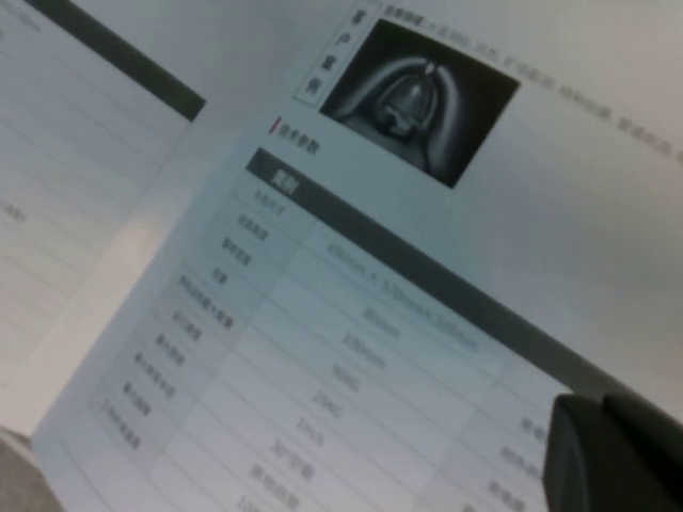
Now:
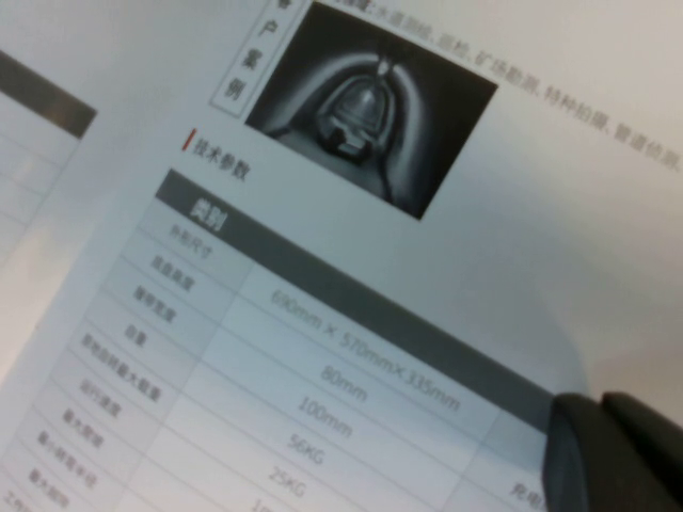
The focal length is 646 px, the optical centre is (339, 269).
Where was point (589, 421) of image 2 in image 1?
on the gripper
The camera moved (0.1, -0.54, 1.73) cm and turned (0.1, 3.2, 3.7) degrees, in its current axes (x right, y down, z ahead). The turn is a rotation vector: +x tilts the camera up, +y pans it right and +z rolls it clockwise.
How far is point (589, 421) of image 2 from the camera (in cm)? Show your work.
Match in image 1: it moves with the camera, so can't triangulate
Depth ≈ 10.2 cm
